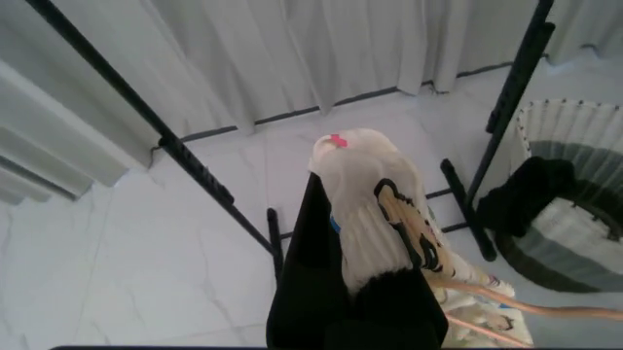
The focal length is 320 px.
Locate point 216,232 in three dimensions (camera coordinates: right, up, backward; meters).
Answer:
(-0.384, -0.230, -1.308)

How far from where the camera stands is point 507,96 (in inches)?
26.46

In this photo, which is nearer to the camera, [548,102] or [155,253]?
[548,102]

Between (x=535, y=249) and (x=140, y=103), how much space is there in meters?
0.983

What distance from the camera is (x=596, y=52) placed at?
53.45 inches

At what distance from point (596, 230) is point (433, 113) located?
2.791ft

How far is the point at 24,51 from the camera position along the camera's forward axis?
3.517 feet

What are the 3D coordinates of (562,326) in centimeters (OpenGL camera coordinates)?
(73.6, -43.4, -91.1)

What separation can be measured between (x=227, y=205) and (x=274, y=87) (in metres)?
0.791

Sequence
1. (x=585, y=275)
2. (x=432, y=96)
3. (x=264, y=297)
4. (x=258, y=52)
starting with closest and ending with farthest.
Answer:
(x=585, y=275), (x=264, y=297), (x=258, y=52), (x=432, y=96)

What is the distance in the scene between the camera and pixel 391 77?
4.689ft

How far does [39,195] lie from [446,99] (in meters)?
2.023

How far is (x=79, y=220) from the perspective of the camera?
148.2cm

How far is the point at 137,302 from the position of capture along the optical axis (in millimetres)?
1222

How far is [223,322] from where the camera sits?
1.120 metres

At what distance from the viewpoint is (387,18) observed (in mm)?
1221

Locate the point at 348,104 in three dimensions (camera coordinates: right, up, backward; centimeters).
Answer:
(18.8, 34.7, -150.4)

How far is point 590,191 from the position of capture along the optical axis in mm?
947

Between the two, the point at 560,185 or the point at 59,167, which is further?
the point at 59,167

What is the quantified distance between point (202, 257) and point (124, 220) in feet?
1.534

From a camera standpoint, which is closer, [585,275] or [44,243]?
[585,275]

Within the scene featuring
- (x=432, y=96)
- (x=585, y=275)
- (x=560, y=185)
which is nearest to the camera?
(x=560, y=185)

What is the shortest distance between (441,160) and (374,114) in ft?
1.219
